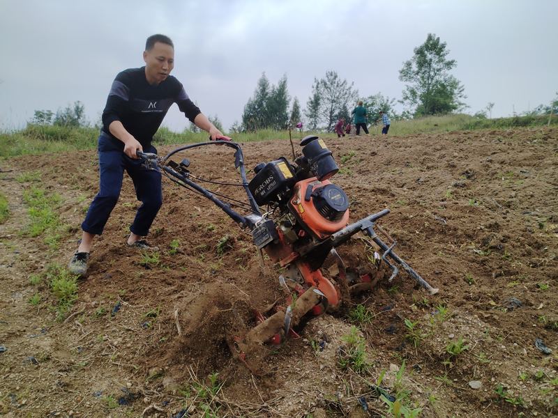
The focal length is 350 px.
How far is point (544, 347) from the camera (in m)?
2.124
